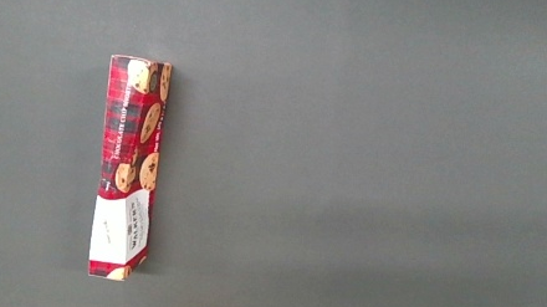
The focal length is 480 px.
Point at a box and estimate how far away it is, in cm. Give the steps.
Location: (138, 87)
Edge pixels: (113, 279), (142, 58)
Size in the image = sqrt((142 - 113)^2 + (279 - 58)^2) = 223 px
True size: about 22.5 cm
Depth = focal length * true size / size in the image = 480 * 22.5 / 223 = 48.4 cm
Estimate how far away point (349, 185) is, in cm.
56.8
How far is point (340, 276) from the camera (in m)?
0.59
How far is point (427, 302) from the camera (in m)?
0.60
